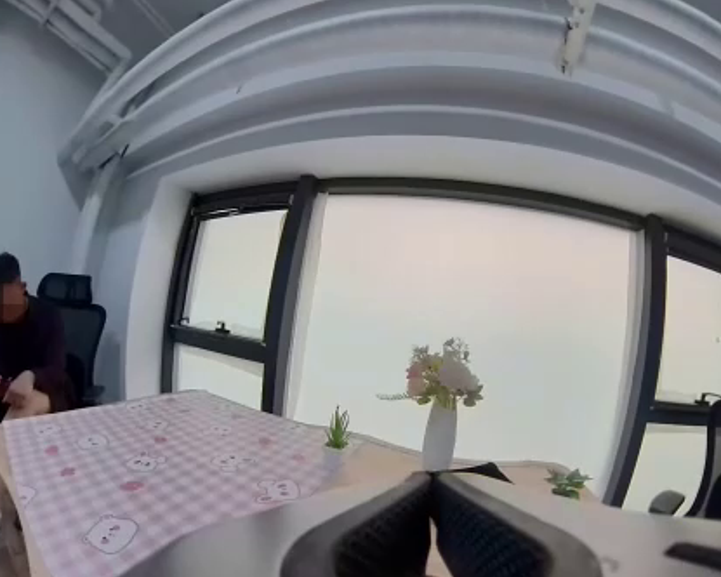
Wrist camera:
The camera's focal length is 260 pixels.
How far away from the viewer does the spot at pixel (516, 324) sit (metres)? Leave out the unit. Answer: 0.96
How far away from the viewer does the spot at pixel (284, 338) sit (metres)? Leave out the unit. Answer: 1.27
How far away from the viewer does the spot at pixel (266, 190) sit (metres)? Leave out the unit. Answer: 1.52
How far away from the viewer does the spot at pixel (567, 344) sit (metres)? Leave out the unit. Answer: 0.86
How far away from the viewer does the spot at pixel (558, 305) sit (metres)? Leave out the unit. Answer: 0.91
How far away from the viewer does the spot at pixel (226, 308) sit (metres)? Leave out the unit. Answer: 1.54
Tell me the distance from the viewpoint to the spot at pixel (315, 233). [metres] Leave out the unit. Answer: 1.38
